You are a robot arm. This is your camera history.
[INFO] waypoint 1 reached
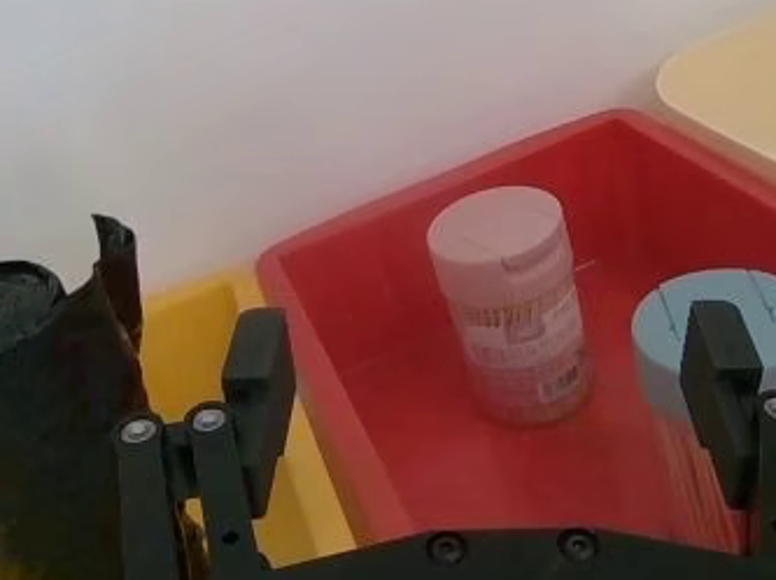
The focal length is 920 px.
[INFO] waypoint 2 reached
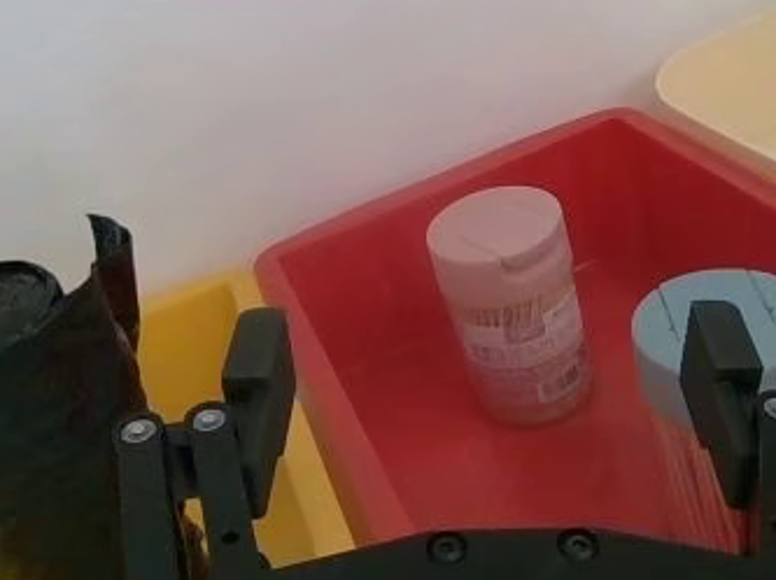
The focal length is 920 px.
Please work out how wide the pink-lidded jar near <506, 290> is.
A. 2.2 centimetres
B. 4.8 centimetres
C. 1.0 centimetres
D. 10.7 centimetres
B. 4.8 centimetres
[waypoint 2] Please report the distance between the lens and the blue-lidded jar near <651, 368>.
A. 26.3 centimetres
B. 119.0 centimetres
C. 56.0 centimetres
A. 26.3 centimetres
